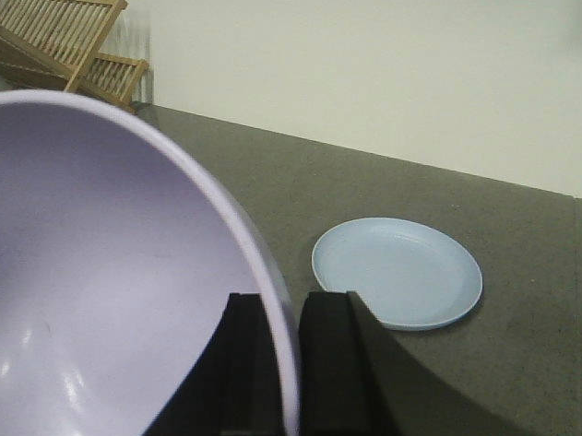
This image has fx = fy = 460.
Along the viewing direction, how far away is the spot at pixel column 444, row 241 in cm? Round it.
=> around 67 centimeters
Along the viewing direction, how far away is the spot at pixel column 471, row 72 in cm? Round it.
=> around 82 centimeters
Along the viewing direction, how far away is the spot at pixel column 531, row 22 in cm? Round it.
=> around 74 centimeters
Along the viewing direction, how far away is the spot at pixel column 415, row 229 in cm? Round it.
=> around 69 centimeters
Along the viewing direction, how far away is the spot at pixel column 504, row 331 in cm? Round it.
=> around 56 centimeters
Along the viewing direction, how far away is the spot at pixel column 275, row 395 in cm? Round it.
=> around 8 centimeters
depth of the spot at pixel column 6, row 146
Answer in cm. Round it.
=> around 12 centimeters
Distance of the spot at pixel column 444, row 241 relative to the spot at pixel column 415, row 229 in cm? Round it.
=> around 5 centimeters
